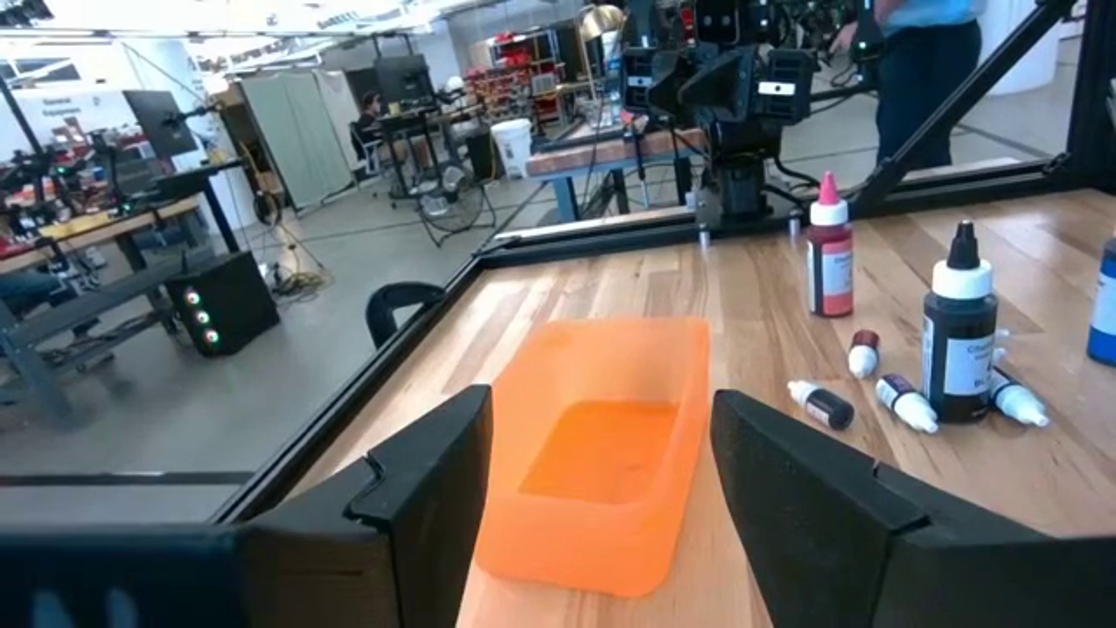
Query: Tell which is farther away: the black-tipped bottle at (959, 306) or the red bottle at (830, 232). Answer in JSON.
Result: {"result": "red bottle"}
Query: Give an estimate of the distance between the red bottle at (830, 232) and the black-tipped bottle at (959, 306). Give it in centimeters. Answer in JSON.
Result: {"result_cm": 15.7}
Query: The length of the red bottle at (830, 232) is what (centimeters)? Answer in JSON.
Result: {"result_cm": 11.8}
